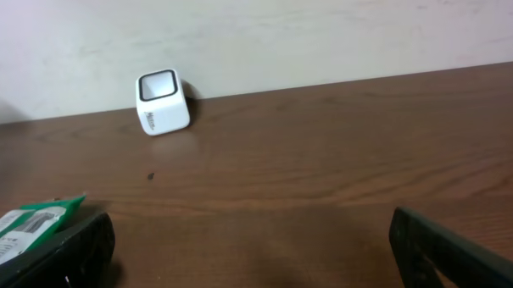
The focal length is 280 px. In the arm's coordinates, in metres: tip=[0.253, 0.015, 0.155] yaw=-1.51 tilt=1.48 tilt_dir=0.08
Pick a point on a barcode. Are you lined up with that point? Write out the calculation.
Barcode: pixel (33, 223)
Going straight down, the gripper lands: below the image
Error right in the image: about -0.262 m
Error up in the image: about 0.146 m
Image right, in the arm's axes = (cos(yaw), sin(yaw)) = (cos(-1.51), sin(-1.51)) = (0.061, -0.998)
Image up, in the arm's axes = (-sin(yaw), cos(yaw)) = (0.998, 0.061)
Move = error right * image right + error up * image up = -0.262 * (0.061, -0.998) + 0.146 * (0.998, 0.061) = (0.130, 0.270) m
Target = tip + move = (0.253, 0.015) + (0.130, 0.270) = (0.383, 0.285) m
Length of the move = sqrt(0.130^2 + 0.270^2) = 0.300 m
Lined up (within 0.02 m)? 0.300 >= 0.02, so no
